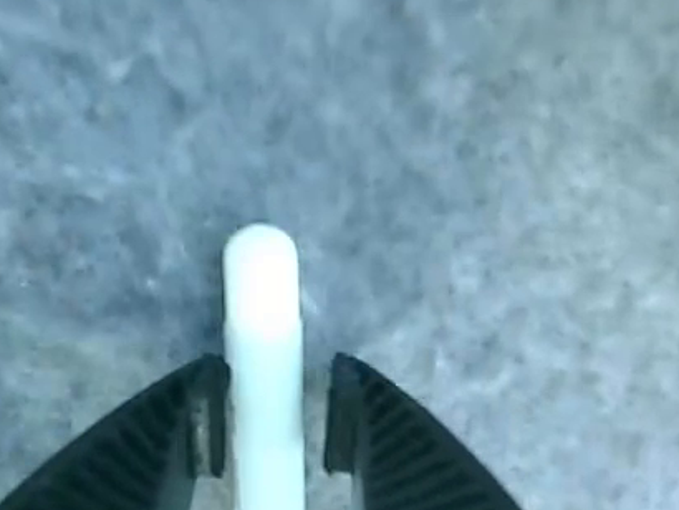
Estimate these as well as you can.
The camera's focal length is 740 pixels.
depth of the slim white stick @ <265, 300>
around 0.113 meters
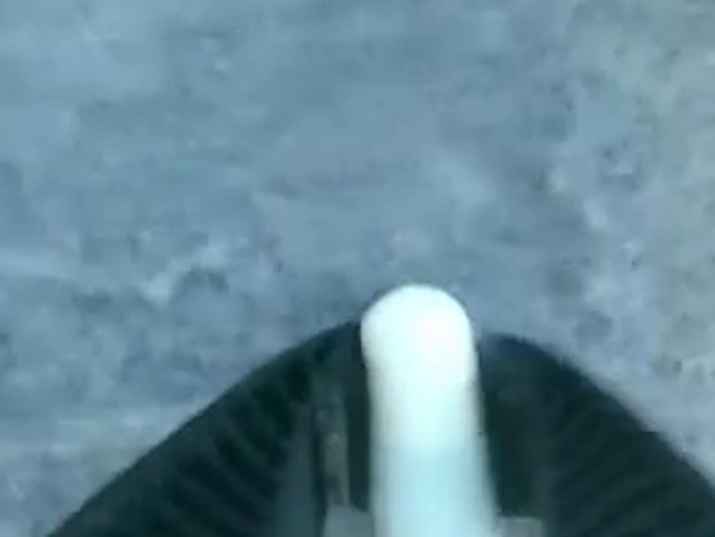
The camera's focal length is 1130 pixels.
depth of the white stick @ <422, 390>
around 0.112 meters
